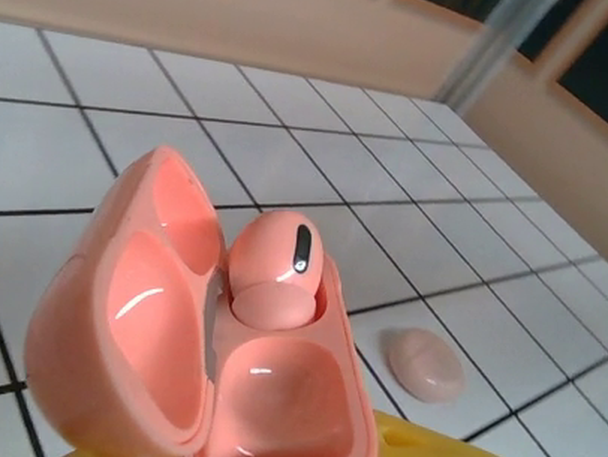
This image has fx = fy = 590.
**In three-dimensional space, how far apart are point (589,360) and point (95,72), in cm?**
47.1 cm

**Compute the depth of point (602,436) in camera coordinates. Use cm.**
44.4 cm

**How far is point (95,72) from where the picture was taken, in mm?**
440 mm

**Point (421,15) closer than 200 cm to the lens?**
yep

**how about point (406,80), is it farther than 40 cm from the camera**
yep

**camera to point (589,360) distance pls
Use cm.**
52.1 cm

